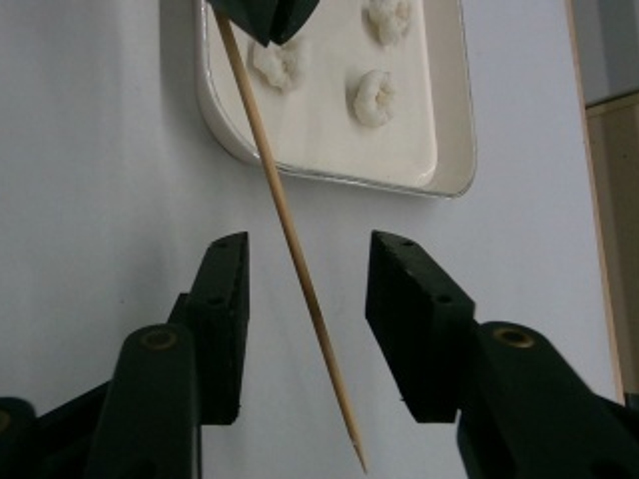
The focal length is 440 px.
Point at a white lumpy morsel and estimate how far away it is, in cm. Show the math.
Pixel: (374, 94)
Edges: (371, 126), (376, 71)
Size in pixels = sqrt((376 - 371)^2 + (126 - 71)^2) = 55 px
Actual size: about 2.3 cm
Distance from the camera = focal length * actual size / size in pixels = 440 * 2.3 / 55 = 18.4 cm
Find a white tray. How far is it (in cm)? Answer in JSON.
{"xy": [410, 156], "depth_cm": 20.5}
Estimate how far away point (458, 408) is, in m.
0.072
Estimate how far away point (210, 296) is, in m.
0.071
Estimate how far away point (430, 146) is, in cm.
21.7
